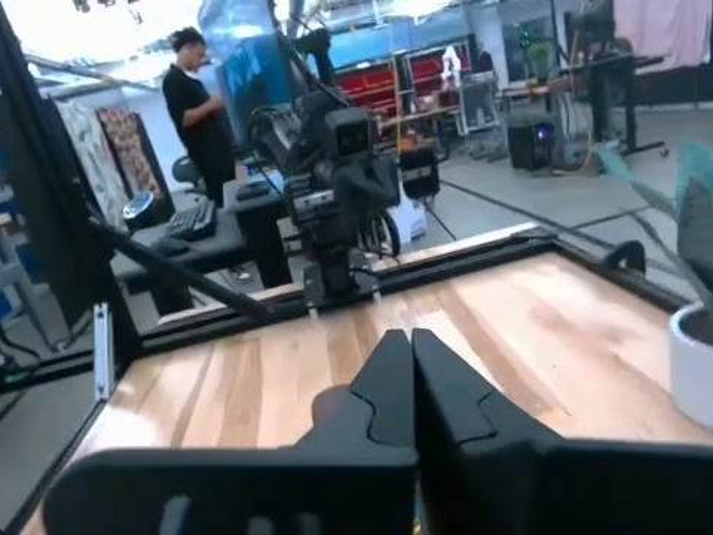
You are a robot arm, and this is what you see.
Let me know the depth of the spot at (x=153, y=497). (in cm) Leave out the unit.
3.4
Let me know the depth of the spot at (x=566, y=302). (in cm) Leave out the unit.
64.4
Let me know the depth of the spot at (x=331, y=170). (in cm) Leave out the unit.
58.1
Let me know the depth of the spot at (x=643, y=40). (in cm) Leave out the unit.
450.6
